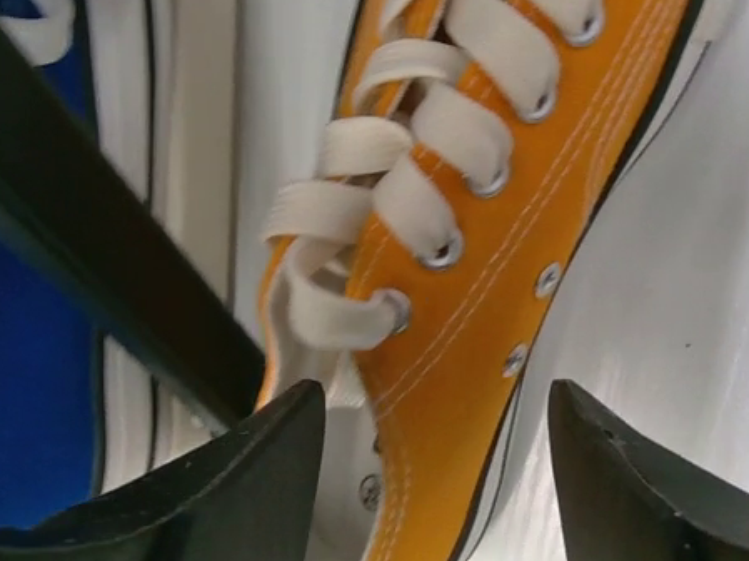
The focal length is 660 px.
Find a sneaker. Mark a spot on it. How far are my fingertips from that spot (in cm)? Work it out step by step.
Where the fingertips would meet: pixel (435, 391), depth: about 14.9 cm
Sneaker: pixel (536, 30), depth: about 11.3 cm
Forward = object depth - fingertip depth = 11.3 - 14.9 = -3.6 cm
Right of the fingertips: about 1.8 cm
Down from the fingertips: about -6.7 cm
Total distance = sqrt(forward^2 + right^2 + down^2) = sqrt((-3.6)^2 + 1.8^2 + (-6.7)^2) = 7.8 cm
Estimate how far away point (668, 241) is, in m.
0.166
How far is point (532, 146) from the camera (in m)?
0.123
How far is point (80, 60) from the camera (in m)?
0.171
